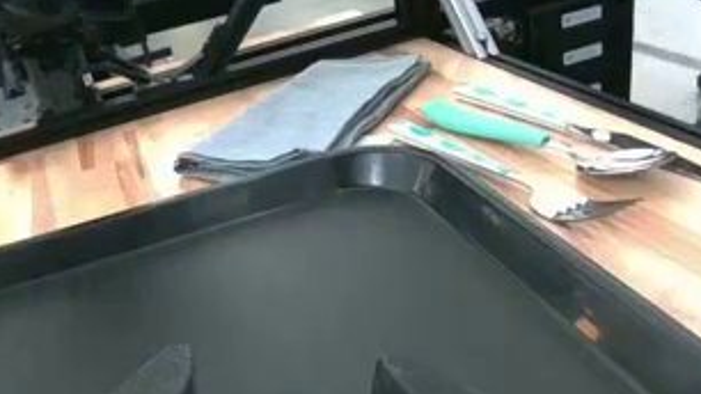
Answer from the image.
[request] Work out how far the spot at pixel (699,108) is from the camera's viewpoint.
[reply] 2240 mm
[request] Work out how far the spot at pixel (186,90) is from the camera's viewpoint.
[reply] 702 mm
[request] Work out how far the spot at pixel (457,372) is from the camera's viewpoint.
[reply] 316 mm
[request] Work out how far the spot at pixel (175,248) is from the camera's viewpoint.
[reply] 444 mm
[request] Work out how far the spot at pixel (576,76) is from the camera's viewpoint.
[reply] 844 mm
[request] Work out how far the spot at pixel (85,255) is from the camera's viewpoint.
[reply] 454 mm
